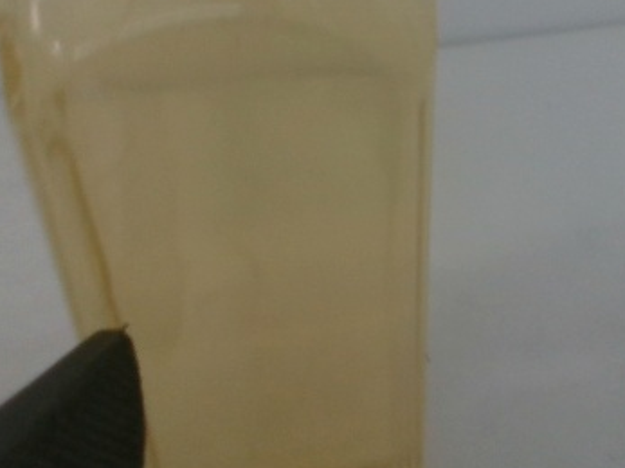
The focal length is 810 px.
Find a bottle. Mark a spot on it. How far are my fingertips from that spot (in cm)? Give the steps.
Where the fingertips would meet: at (394, 375), depth: about 11.9 cm
Bottle: at (254, 297), depth: about 24.9 cm
Forward = object depth - fingertip depth = 24.9 - 11.9 = 13.0 cm
Right of the fingertips: about -3.9 cm
Down from the fingertips: about 0.8 cm
Total distance = sqrt(forward^2 + right^2 + down^2) = sqrt(13.0^2 + (-3.9)^2 + 0.8^2) = 13.6 cm
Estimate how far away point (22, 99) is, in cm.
34.7
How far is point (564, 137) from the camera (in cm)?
31.3
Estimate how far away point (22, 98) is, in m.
0.348
